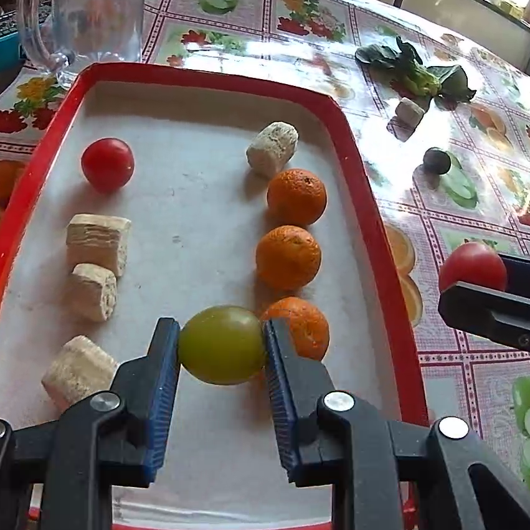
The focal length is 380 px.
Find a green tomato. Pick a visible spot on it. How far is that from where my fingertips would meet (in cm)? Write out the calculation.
Where the fingertips would meet: pixel (218, 330), depth ≈ 13.1 cm
Green tomato: pixel (220, 345), depth ≈ 10.8 cm
Ahead = object depth - fingertip depth = 10.8 - 13.1 = -2.3 cm
Right of the fingertips ≈ 0.1 cm
Down from the fingertips ≈ -0.1 cm
Straight-line distance = sqrt(ahead^2 + right^2 + down^2) = sqrt((-2.3)^2 + 0.1^2 + (-0.1)^2) = 2.3 cm
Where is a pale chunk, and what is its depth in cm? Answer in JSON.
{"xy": [408, 113], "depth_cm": 34.1}
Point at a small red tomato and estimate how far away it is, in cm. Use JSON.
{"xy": [106, 163], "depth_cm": 21.4}
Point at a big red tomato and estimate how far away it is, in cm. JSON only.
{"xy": [472, 266], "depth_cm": 12.9}
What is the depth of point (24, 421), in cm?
13.9
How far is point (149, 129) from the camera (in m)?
0.272
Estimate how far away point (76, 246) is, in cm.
18.0
